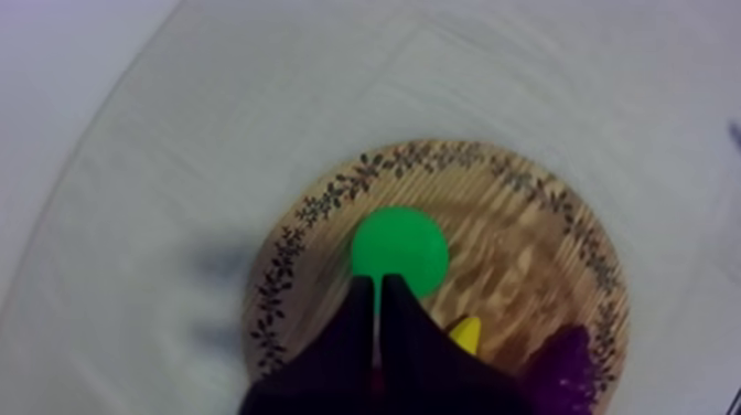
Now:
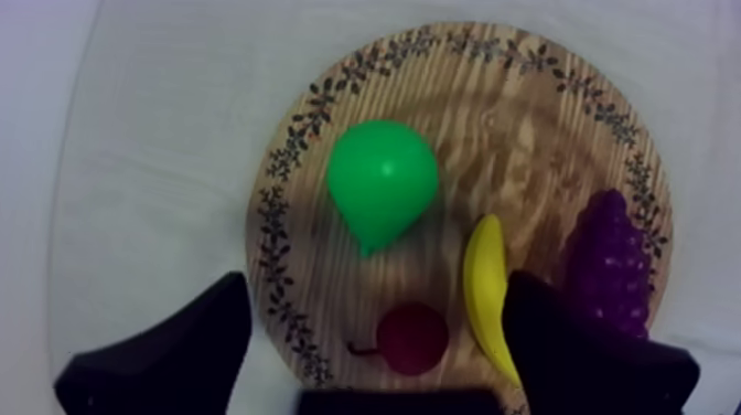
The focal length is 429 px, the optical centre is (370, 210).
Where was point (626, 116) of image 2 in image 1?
[612, 269]
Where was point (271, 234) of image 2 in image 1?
[279, 268]
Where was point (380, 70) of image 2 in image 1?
[426, 165]
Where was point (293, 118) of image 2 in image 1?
[336, 177]
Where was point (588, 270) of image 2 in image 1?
[542, 386]
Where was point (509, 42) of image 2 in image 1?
[539, 181]
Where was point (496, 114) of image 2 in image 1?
[506, 235]
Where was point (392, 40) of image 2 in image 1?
[444, 144]
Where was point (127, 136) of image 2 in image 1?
[176, 127]
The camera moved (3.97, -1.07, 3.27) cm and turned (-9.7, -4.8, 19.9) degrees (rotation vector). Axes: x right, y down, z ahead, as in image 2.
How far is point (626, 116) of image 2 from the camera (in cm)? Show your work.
Same point in image 1: (612, 269)
Lens distortion: too large to triangulate
Estimated depth ≈ 27.3 cm
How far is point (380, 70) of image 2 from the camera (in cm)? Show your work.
Same point in image 1: (426, 165)
Lens distortion: small
Without the rotation = (426, 165) rotated by (9.7, 4.8, -19.9) degrees = (432, 66)
Shift in x = 432 - 380 = 52 px
Pixels from centre = 432 - 370 = 62 px
Depth = (focal length * move right - pixels from centre * move ahead) / shift = (429 * 3.97 - 62 * 3.27) / 52 = (1703.13 - 202.74) / 52 = 1500.39 / 52 = 28.9 cm
